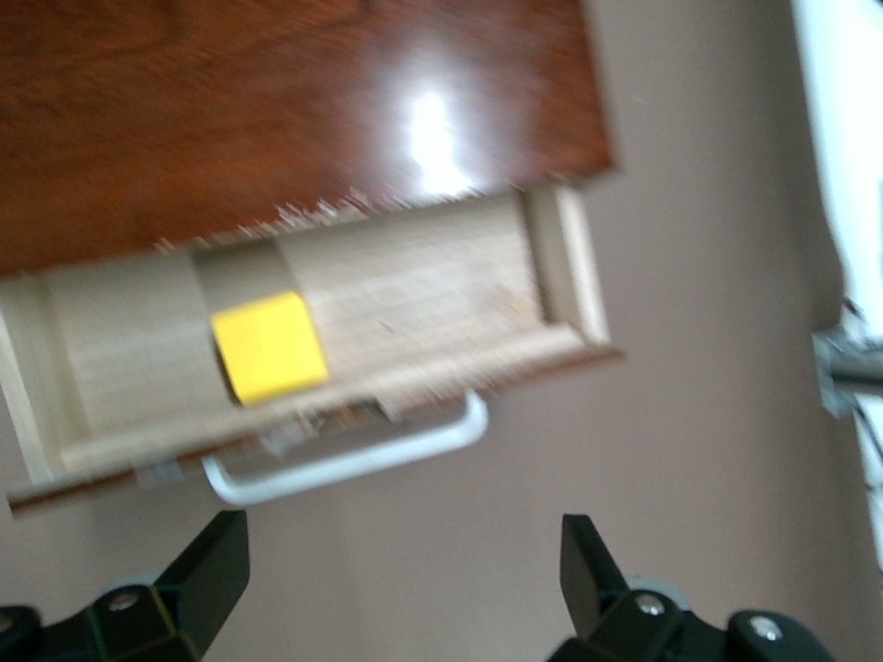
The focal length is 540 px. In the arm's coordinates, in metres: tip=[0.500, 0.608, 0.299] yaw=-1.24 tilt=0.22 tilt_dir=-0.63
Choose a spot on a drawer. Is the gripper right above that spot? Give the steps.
Drawer: pixel (413, 297)
Spot straight below the gripper: (364, 405)
Gap right in the picture ~ 0.027 m
Gap up in the picture ~ 0.085 m
Picture right, in the arm's axes = (cos(yaw), sin(yaw)) = (cos(-1.24), sin(-1.24)) = (0.325, -0.946)
Picture up, in the arm's axes = (-sin(yaw), cos(yaw)) = (0.946, 0.325)
Move = gap right * picture right + gap up * picture up = 0.027 * (0.325, -0.946) + 0.085 * (0.946, 0.325) = (0.089, 0.002) m
New position = tip + move = (0.500, 0.608) + (0.089, 0.002) = (0.589, 0.610) m
Distance to move = sqrt(0.089**2 + 0.002**2) = 0.089 m
Lined up (within 0.02 m)? 0.089 >= 0.02, so no
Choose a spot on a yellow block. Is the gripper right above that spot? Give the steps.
Yellow block: pixel (269, 345)
Spot straight below the gripper: (364, 405)
Gap right in the picture ~ -0.061 m
Gap up in the picture ~ 0.055 m
Picture right, in the arm's axes = (cos(yaw), sin(yaw)) = (cos(-1.24), sin(-1.24)) = (0.325, -0.946)
Picture up, in the arm's axes = (-sin(yaw), cos(yaw)) = (0.946, 0.325)
Move = gap right * picture right + gap up * picture up = -0.061 * (0.325, -0.946) + 0.055 * (0.946, 0.325) = (0.032, 0.076) m
New position = tip + move = (0.500, 0.608) + (0.032, 0.076) = (0.532, 0.684) m
Distance to move = sqrt(0.032**2 + 0.076**2) = 0.082 m
Lined up (within 0.02 m)? 0.082 >= 0.02, so no
